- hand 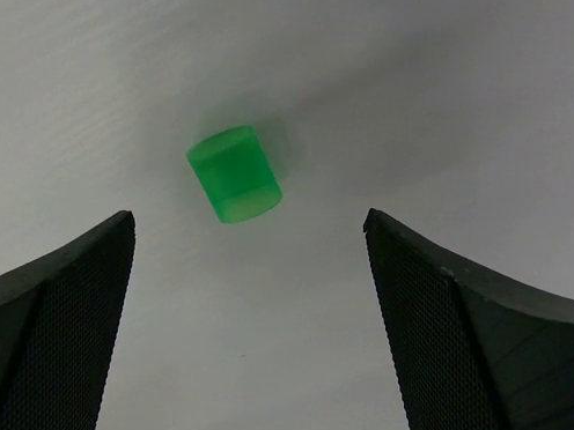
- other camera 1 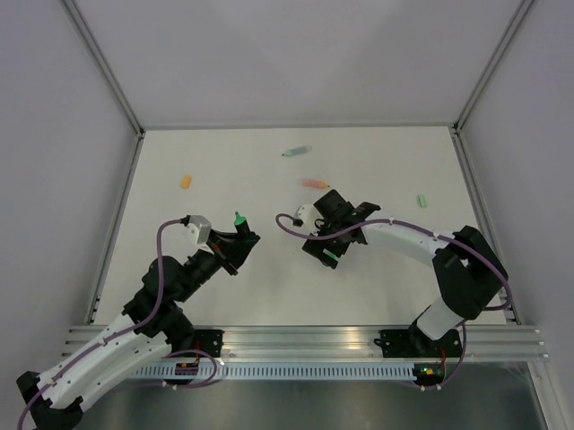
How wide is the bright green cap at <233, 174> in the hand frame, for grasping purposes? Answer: 2.7 cm.
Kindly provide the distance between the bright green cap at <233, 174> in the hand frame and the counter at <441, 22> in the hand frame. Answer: 8.9 cm.
